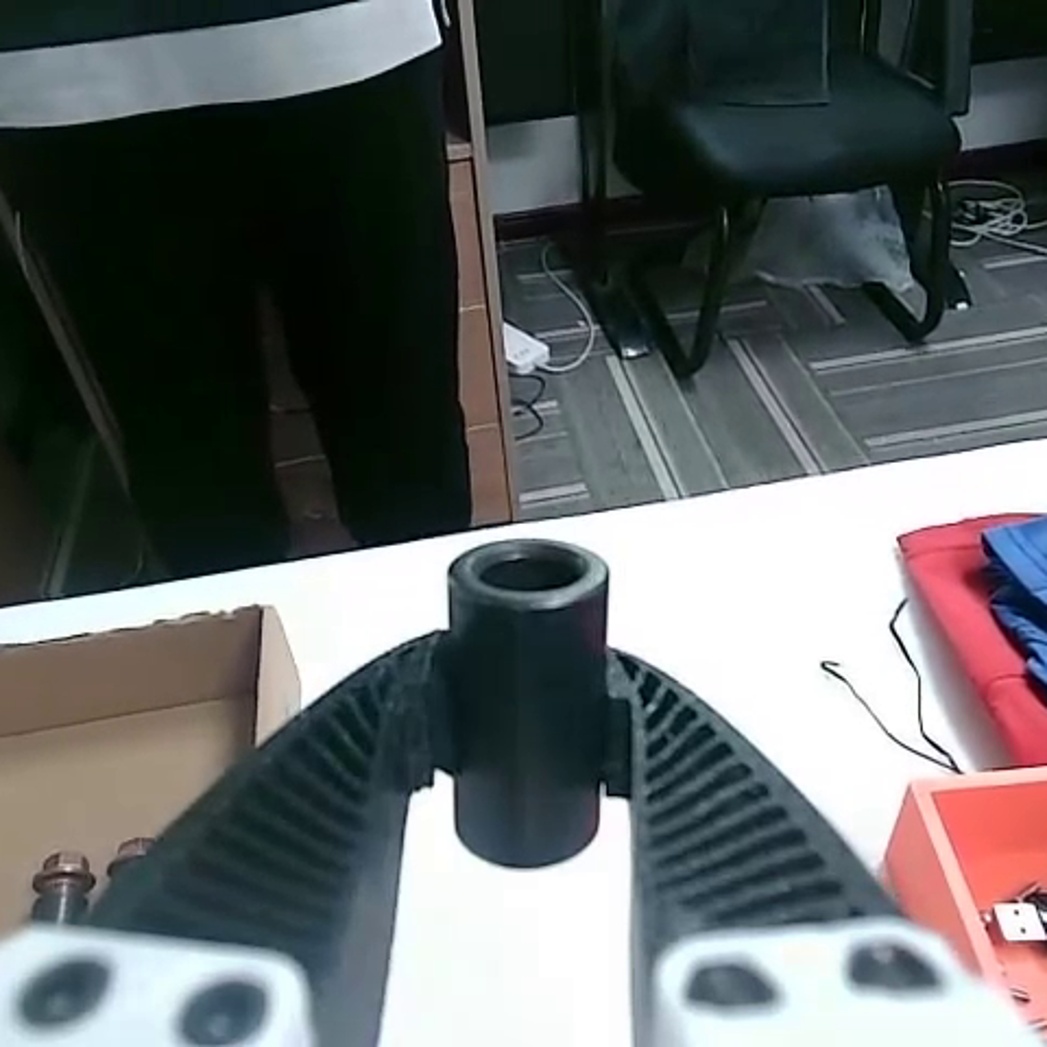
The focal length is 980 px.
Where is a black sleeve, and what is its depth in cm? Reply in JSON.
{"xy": [528, 622], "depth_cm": 12.6}
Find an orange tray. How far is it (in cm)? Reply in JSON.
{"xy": [943, 838], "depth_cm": 30.0}
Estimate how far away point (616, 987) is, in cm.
32.2
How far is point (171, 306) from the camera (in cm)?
84.0
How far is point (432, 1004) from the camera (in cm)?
32.2
